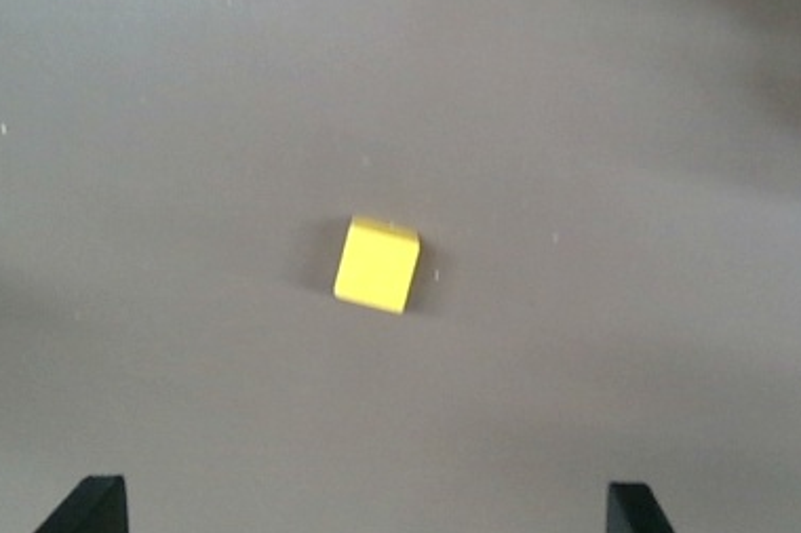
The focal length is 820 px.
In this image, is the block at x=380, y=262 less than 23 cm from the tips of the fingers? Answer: no
